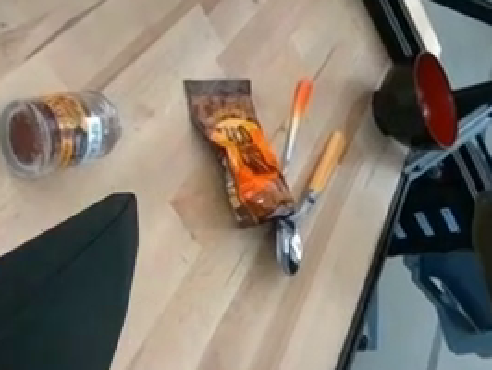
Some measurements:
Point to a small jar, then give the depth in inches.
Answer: (x=58, y=130), 12.0 in
